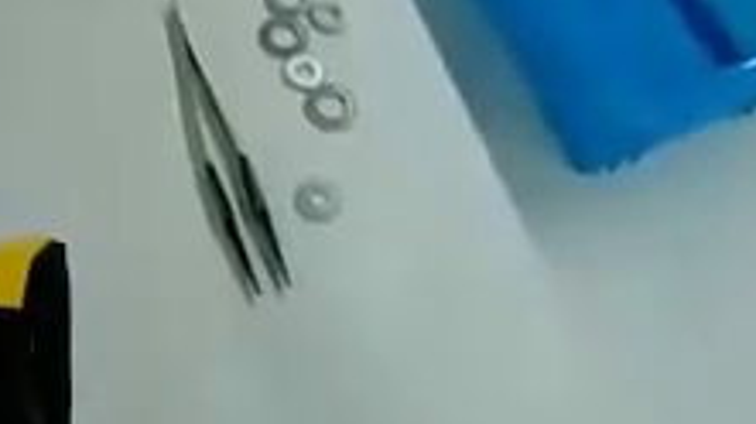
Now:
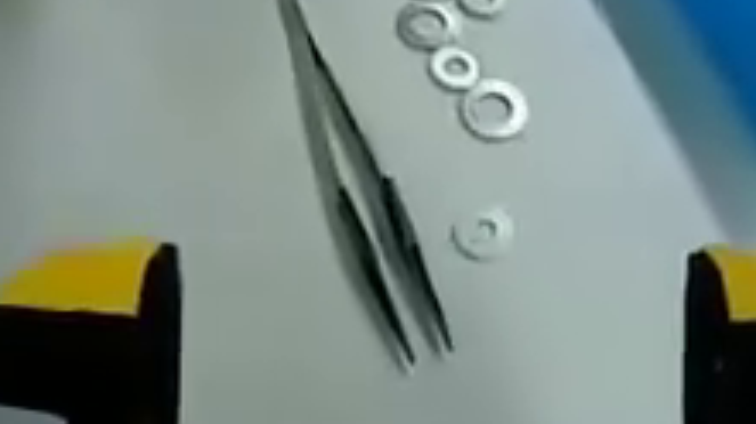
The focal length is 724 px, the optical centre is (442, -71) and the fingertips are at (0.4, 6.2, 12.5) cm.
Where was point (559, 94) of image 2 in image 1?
[389, 94]
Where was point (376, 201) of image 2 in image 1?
[235, 173]
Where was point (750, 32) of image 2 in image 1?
[555, 50]
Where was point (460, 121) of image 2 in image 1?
[305, 113]
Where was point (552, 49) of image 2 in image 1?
[386, 58]
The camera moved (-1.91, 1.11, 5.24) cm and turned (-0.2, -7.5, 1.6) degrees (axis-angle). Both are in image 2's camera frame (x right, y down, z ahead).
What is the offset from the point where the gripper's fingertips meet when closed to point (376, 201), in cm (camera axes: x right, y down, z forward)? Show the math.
In image 1: (235, 173)
Lens distortion: too large to triangulate
Estimated depth ≈ 17.9 cm
Right of the camera ≈ -1.7 cm
Down from the camera ≈ 7.1 cm
Offset = (right, down, depth) − fingertips = (-1.7, 7.1, 17.9) − (0.4, 6.2, 12.5) = (-2.1, 0.9, 5.4) cm
If I closed now, would that point be between the fingertips? no
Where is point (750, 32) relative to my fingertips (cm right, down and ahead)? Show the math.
In image 1: (555, 50)
Lens distortion: too large to triangulate
Estimated depth ≈ 20.1 cm
Right of the camera ≈ 9.2 cm
Down from the camera ≈ 3.1 cm
Offset = (right, down, depth) − fingertips = (9.2, 3.1, 20.1) − (0.4, 6.2, 12.5) = (8.8, -3.1, 7.6) cm
If I closed now, would that point be between the fingertips? no
